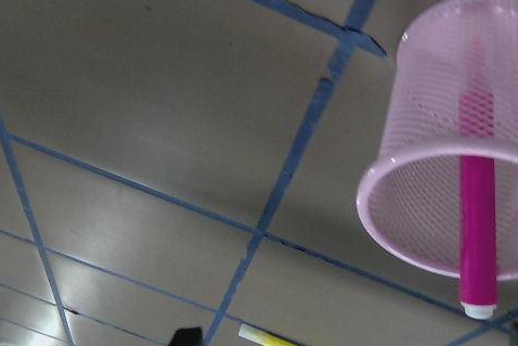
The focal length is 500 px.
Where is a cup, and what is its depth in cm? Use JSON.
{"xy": [435, 67], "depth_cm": 20.9}
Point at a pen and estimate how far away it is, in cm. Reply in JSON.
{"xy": [475, 219], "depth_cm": 20.8}
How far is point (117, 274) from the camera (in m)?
0.63
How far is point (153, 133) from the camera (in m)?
0.38
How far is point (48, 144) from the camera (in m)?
0.43
